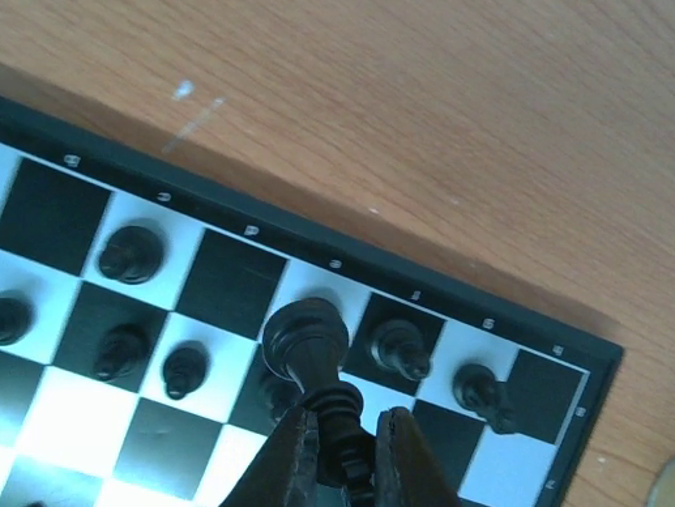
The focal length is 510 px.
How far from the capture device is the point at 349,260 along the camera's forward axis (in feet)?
0.60

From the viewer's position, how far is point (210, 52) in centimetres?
18.8

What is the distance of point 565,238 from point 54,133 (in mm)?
198

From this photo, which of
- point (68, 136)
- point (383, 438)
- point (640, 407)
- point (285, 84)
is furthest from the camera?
point (640, 407)

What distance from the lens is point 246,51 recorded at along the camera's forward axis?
7.47 inches

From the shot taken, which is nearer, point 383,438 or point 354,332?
point 383,438

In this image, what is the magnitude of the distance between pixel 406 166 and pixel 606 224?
0.300ft

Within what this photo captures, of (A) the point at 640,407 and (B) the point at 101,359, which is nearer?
(B) the point at 101,359

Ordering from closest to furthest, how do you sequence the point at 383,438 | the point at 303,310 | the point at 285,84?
the point at 383,438 → the point at 303,310 → the point at 285,84

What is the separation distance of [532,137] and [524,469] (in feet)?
0.44

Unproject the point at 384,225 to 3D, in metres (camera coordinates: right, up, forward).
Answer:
(0.019, 0.011, 0.202)

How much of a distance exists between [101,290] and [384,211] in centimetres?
10.7

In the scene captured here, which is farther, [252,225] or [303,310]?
[252,225]

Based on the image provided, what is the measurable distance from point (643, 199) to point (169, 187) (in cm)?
19.4

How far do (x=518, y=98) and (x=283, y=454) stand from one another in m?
0.18

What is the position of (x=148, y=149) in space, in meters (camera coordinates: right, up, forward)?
(-0.069, 0.038, 0.187)

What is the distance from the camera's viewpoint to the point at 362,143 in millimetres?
198

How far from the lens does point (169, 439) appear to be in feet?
0.59

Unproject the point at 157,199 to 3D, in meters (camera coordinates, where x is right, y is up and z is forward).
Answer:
(-0.061, 0.018, 0.173)

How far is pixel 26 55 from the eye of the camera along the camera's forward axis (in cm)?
17.9

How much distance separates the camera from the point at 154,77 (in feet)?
0.61

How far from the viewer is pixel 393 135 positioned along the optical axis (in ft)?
0.66

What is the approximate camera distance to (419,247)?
8.07 inches
